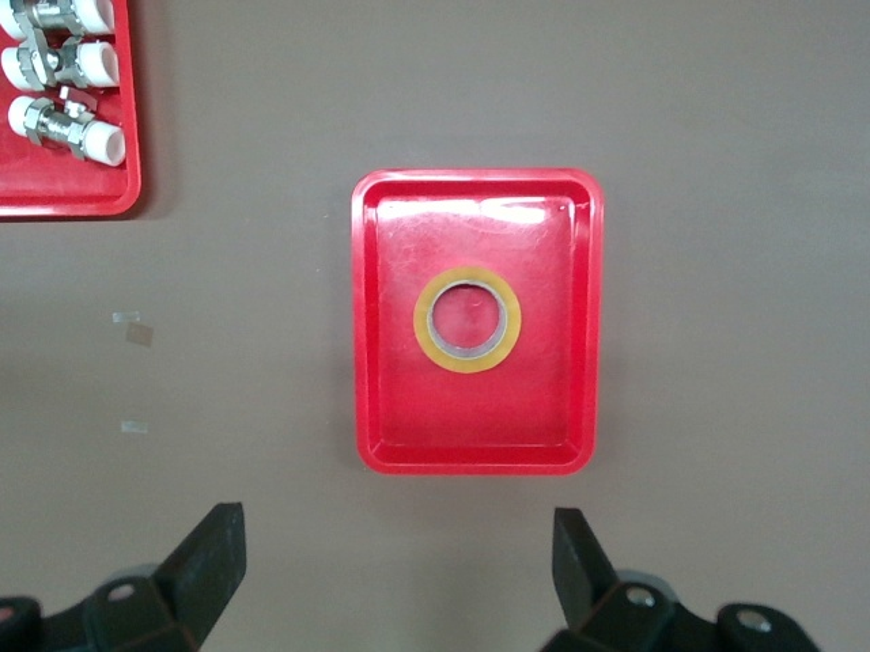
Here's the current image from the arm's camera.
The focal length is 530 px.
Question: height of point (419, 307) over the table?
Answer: 29 millimetres.

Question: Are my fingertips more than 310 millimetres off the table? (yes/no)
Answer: Yes.

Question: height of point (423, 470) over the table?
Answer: 29 millimetres.

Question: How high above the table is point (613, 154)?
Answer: 0 millimetres.

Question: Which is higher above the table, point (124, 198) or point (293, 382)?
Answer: Point (124, 198).

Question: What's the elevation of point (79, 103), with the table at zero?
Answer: 35 millimetres.

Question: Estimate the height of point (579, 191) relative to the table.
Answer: 25 millimetres.

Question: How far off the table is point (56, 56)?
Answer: 54 millimetres.

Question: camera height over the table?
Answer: 591 millimetres.

